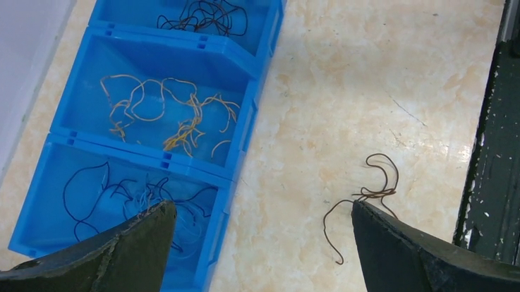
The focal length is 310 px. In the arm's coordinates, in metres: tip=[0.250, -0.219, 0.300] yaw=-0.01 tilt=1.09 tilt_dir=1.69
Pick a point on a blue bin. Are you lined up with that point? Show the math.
Blue bin: pixel (117, 53)
Going straight down, the gripper lands at: (310, 224)
Error right in the picture ≈ -0.259 m
Error up in the picture ≈ 0.240 m
Picture right, in the arm's axes = (cos(yaw), sin(yaw)) = (cos(-0.01), sin(-0.01)) = (1.000, -0.010)
Picture up, in the arm's axes = (-sin(yaw), cos(yaw)) = (0.010, 1.000)
Move = error right · picture right + error up · picture up = -0.259 · (1.000, -0.010) + 0.240 · (0.010, 1.000) = (-0.257, 0.243) m
Target = tip + move = (0.250, -0.219) + (-0.257, 0.243) = (-0.007, 0.024) m
Distance to move = √((-0.257)² + 0.243²) = 0.354 m
Lined up (within 0.02 m)? 0.354 ≥ 0.02, so no
